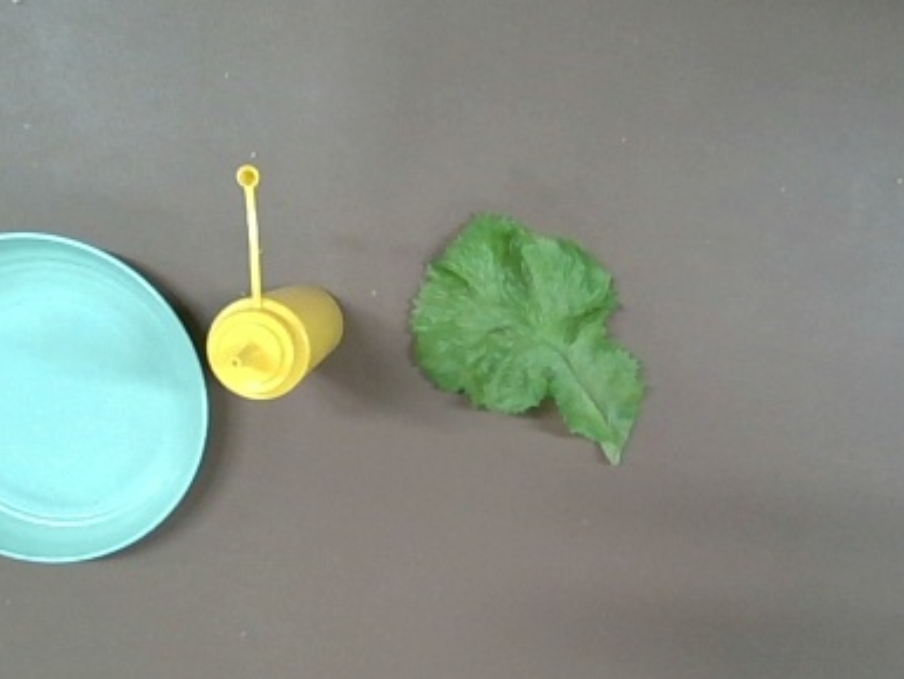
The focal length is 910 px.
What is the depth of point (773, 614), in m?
0.595
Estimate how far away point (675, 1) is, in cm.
52.1
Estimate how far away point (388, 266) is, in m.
0.550
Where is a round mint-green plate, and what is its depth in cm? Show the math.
Location: (38, 388)
Endpoints: (38, 233), (38, 560)
Size in the image = 560 - 233 = 327 px
Physical size ≈ 19.9 cm
Depth = focal length * physical size / size in the image = 910 * 19.9 / 327 = 55.4 cm
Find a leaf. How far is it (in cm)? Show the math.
Location: (513, 308)
Endpoints: (424, 283), (639, 371)
Size in the image = sqrt((639 - 424)^2 + (371 - 283)^2) = 232 px
Physical size ≈ 13.9 cm
Depth = focal length * physical size / size in the image = 910 * 13.9 / 232 = 54.5 cm
